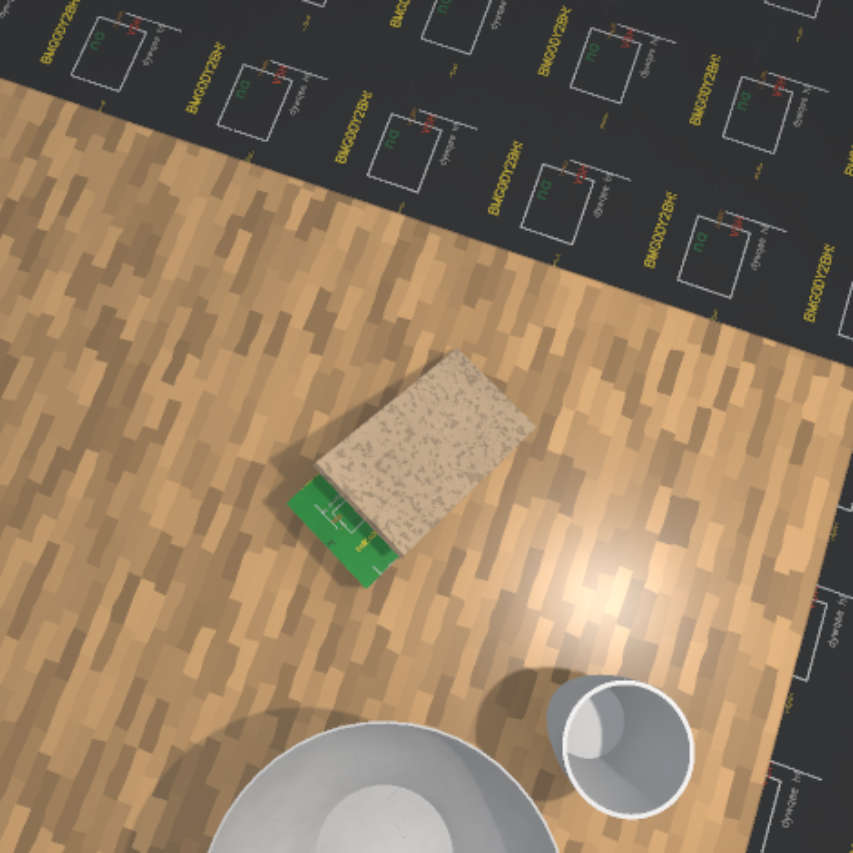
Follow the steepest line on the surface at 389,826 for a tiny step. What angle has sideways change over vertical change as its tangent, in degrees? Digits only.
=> 90
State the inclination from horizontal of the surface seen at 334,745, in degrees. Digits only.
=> 64
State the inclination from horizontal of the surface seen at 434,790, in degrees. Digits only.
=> 51
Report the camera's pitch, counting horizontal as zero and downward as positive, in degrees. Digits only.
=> 80
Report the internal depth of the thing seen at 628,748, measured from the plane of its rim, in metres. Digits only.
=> 0.090
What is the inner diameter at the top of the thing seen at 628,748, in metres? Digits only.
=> 0.064
